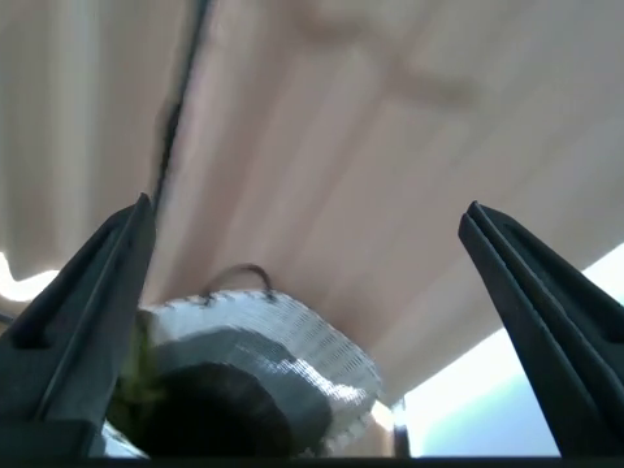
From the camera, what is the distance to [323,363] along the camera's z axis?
88.8 centimetres

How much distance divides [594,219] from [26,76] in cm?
103.3

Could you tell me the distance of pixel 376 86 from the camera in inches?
26.98

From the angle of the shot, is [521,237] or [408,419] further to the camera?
[408,419]

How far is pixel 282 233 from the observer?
926 millimetres

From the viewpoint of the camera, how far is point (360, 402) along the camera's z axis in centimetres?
82.1

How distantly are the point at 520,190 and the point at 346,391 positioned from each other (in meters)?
0.510

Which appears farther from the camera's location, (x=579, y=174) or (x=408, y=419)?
(x=408, y=419)

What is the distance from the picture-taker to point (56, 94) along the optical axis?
684mm

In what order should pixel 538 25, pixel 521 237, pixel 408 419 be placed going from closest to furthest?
pixel 521 237
pixel 538 25
pixel 408 419

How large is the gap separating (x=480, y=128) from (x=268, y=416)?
771mm

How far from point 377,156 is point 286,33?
0.901 ft

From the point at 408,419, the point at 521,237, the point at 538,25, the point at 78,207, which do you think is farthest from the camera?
the point at 408,419

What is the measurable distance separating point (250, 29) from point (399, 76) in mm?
242

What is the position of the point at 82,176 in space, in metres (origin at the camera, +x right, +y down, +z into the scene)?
(-0.471, -0.119, 0.826)

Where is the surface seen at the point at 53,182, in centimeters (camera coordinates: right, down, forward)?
(-53.1, -10.6, 82.4)

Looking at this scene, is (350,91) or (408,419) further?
(408,419)

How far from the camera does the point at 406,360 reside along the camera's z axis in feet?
3.908

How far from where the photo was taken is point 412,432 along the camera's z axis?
1.167 metres

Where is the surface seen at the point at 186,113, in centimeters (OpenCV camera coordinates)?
(-22.0, -21.0, 72.1)

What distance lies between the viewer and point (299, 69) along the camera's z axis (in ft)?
2.169

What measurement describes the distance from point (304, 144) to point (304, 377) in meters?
0.503

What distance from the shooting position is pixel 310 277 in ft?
3.363
